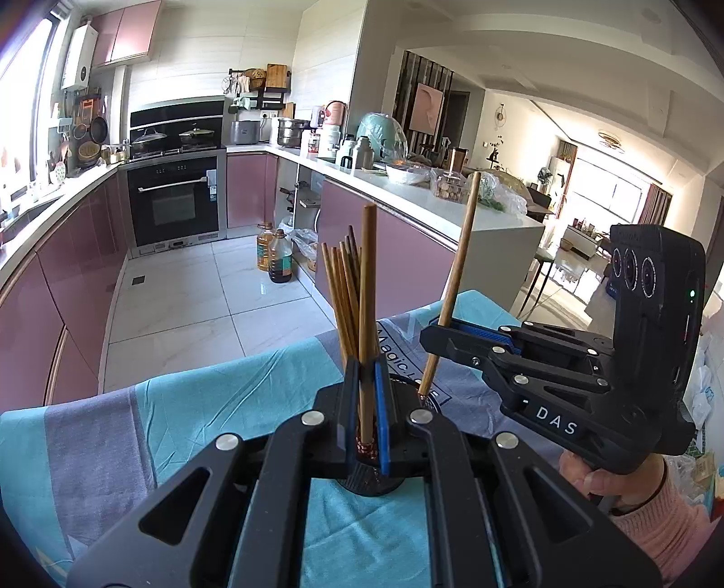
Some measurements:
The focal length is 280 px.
Q: Along the viewing direction, how far away is the spot at (398, 439)?
A: 0.07 m
Q: how far past the spot at (175, 457) is the spot at (483, 139), depth-wise
A: 3.53 m
Q: camera to the spot at (190, 222) distance pls
A: 1.89 m
Q: Which one is less deep in the scene, the spot at (556, 222) or the spot at (420, 147)?
A: the spot at (420, 147)
Q: What's the depth of the spot at (138, 339) in this frame?
A: 1.11 m
Q: How far is the spot at (420, 147) to the spot at (175, 457)?
A: 4.01 m
